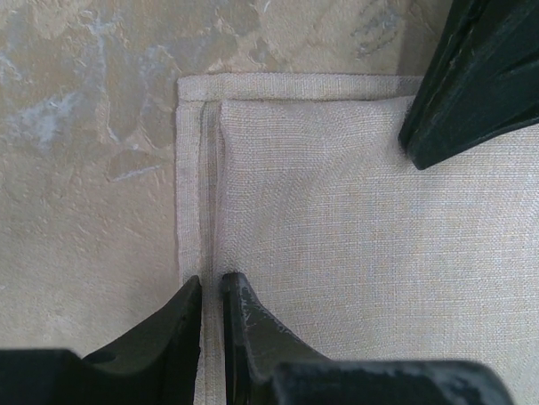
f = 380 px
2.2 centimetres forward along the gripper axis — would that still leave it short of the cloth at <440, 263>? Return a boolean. false
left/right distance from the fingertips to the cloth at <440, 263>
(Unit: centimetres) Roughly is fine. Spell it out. right by nine centimetres
